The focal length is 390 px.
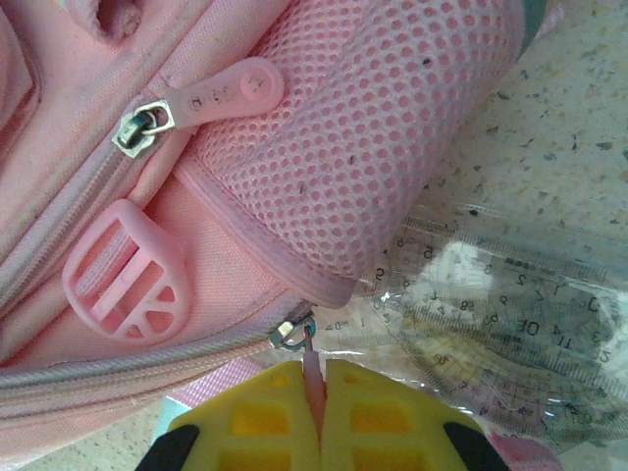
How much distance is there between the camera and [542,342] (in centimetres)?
12.2

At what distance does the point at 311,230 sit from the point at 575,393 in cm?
10.0

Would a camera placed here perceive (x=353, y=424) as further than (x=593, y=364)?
No

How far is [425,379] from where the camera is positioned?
13.8 cm

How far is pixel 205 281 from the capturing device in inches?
4.10

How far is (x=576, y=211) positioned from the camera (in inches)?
4.66

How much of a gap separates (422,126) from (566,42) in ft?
0.25

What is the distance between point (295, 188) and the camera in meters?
0.09

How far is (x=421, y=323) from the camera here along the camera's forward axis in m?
0.14

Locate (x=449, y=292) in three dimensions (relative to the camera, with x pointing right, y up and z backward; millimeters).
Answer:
(47, -19, -135)

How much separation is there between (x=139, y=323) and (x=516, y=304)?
0.378 feet

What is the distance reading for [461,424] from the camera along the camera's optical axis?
2.42 inches

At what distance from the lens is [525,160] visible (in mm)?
125

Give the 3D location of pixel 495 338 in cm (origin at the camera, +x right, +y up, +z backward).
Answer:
(6.0, -3.3, -12.8)

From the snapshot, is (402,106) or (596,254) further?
(596,254)

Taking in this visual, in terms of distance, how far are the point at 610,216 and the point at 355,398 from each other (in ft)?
0.33

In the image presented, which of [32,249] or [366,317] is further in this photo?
[366,317]
